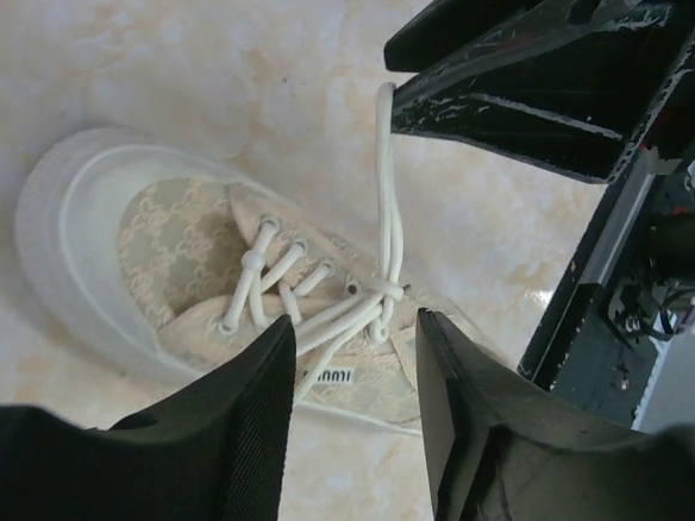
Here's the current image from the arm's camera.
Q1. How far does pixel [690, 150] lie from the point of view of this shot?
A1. 146 mm

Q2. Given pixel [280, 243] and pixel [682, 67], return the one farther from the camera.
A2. Pixel [280, 243]

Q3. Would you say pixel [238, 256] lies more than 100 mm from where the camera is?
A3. Yes

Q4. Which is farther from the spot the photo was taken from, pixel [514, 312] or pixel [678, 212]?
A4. Pixel [678, 212]

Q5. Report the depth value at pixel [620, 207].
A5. 463 mm

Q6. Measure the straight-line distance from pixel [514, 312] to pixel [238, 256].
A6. 234 mm

